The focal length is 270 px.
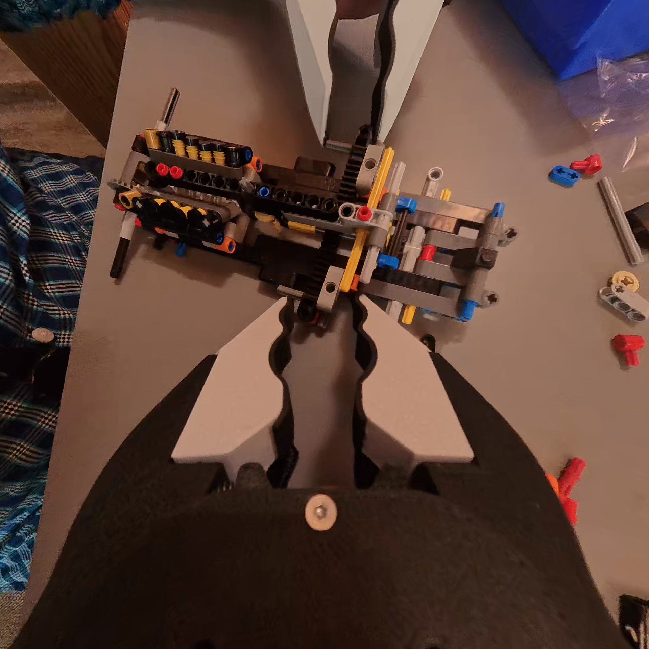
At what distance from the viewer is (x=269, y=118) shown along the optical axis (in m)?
0.190

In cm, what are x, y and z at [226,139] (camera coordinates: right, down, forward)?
(-6.7, -12.7, 18.7)

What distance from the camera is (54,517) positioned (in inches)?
5.35

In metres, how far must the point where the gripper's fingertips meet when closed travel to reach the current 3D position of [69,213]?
0.268

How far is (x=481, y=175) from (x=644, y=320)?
119 mm

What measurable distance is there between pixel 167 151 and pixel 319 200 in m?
0.090

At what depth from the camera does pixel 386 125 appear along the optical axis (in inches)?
5.59

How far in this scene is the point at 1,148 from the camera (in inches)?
6.76

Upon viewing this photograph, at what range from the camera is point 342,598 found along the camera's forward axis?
0.040 meters

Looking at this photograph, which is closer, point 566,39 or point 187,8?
point 566,39

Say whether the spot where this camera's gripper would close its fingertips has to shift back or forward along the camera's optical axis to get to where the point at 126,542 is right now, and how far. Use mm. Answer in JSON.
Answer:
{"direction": "back", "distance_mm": 104}

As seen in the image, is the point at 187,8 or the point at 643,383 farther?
the point at 187,8

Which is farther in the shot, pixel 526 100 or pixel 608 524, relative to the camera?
pixel 526 100

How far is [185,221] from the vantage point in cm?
13.7

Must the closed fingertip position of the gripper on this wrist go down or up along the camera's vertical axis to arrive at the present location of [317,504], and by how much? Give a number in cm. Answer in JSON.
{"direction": "down", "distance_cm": 4.9}

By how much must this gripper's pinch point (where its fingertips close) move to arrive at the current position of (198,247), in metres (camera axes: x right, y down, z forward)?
(-0.077, -0.032, 0.012)

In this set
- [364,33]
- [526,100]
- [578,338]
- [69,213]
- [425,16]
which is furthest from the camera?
[69,213]

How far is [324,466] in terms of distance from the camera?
5.36 inches

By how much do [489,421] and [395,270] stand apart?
8.5 centimetres

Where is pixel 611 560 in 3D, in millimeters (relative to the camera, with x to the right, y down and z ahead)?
(127, 105, 121)

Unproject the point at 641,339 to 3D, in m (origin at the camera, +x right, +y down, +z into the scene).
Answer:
(0.158, 0.007, 0.135)

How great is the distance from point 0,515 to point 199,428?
244mm

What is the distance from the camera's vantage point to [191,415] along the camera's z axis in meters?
0.071

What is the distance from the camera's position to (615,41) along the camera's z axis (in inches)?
6.45

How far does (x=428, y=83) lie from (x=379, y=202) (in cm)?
13.4

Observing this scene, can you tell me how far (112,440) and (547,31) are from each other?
358mm

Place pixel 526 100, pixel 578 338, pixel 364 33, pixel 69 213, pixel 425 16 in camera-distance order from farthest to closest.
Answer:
pixel 69 213 → pixel 364 33 → pixel 526 100 → pixel 578 338 → pixel 425 16
